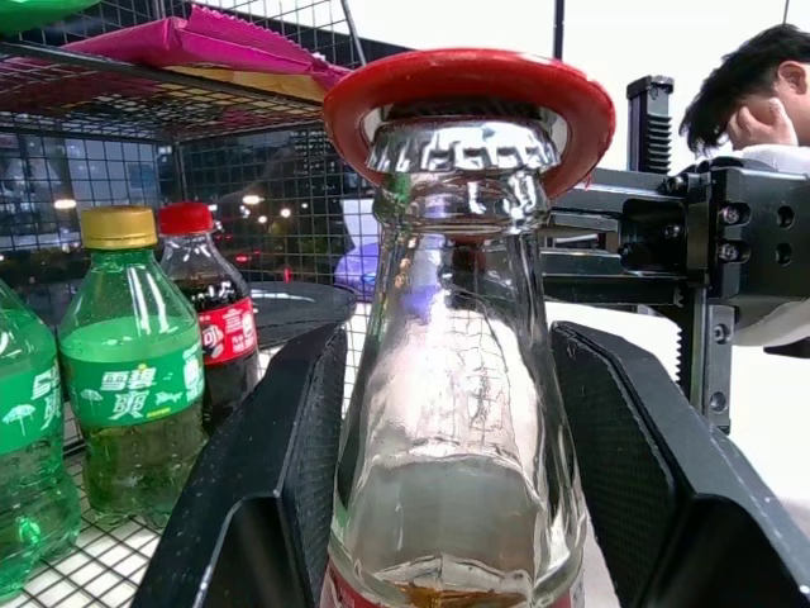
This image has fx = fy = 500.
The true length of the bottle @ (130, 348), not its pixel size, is 16.0cm.
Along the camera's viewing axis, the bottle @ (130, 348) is 22.4cm out.
